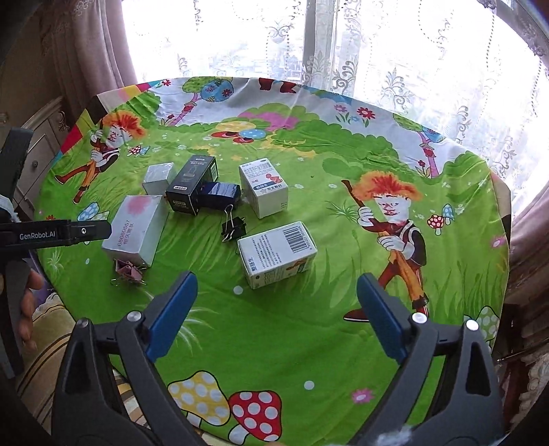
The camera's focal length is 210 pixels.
[request] pixel (254, 36) further from lens than pixel (236, 196)
Reply YES or NO.
[reply] YES
[request] does pixel (281, 100) sit further than 300 millimetres away from the lens
Reply YES or NO.
[reply] YES
[request] Pixel (197, 121) is how far from the camera? Tell me briefly.
[reply] 445 millimetres, roughly.
[request] Tell me the distance from the viewpoint to pixel (158, 199). Tell me briefly.
[reply] It's roughly 234 millimetres from the lens.
[request] What is the depth value of pixel (323, 101)? Tell me briefly.
[reply] Pixel (323, 101) sits about 439 millimetres away.
[request] quick q: pixel (107, 292) under 80 millimetres from the cam? Reply YES or NO.
[reply] NO
[request] Say how far pixel (254, 36) is from pixel (197, 121). Tell me briefly.
[reply] Straight line: 304 millimetres.
